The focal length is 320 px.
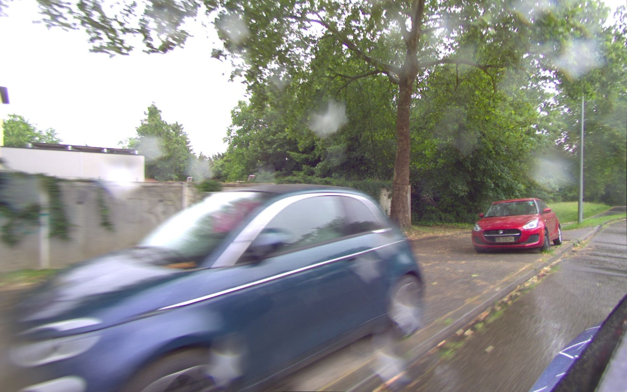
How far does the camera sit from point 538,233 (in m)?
8.03

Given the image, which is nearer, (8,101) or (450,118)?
(450,118)

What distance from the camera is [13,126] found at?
34533 millimetres

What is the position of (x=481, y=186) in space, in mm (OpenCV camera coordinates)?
(11436, -365, 21488)

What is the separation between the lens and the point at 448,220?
20.3 meters

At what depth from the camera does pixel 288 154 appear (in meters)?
34.1

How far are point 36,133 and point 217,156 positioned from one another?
24787 millimetres

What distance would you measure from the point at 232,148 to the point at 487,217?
32.2 meters

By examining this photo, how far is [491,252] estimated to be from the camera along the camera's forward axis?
28.6ft

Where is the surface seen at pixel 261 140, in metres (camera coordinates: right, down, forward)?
(-4.74, -4.94, 32.04)

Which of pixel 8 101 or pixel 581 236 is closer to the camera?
pixel 581 236

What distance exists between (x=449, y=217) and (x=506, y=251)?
1181 cm

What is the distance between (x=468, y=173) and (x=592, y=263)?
12708 millimetres

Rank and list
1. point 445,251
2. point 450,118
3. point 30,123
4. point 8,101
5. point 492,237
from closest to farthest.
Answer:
point 492,237 → point 445,251 → point 450,118 → point 8,101 → point 30,123

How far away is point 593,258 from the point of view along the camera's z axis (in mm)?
7826

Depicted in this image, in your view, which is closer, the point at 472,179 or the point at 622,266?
the point at 622,266

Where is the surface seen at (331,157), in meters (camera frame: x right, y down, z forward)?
(1.86, -2.74, 26.66)

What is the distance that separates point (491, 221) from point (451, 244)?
7.36ft

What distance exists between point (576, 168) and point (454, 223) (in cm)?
3105

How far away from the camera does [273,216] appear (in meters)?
3.68

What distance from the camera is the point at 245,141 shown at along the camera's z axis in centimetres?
3660

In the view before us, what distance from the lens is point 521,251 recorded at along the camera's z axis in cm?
860

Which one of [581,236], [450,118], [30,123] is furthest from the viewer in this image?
[30,123]
